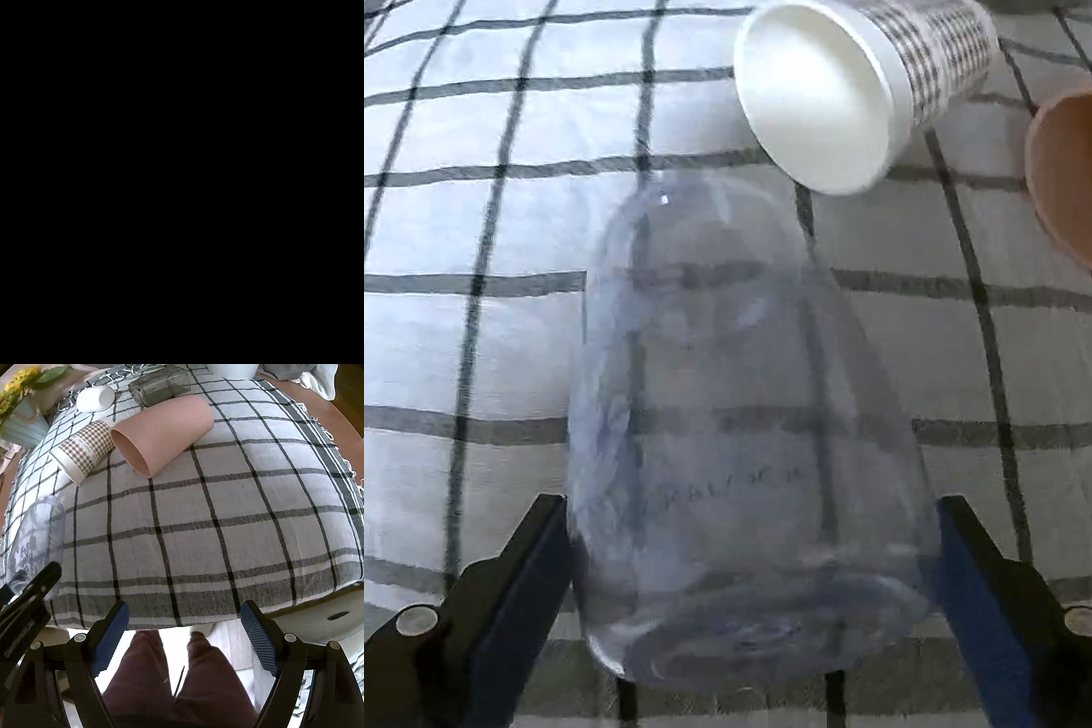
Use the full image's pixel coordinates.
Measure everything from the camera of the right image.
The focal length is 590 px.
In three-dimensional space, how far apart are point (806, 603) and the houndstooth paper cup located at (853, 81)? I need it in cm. They're about 14.6 cm apart.
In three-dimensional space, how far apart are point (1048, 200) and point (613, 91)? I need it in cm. They're about 18.5 cm apart.
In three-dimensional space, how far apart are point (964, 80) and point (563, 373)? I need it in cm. They're about 17.5 cm apart.
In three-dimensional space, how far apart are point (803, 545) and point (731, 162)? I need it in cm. They're about 16.5 cm apart.
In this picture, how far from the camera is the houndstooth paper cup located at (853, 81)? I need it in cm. It's roughly 16.3 cm from the lens.
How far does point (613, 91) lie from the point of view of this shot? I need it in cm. 23.3 cm from the camera.
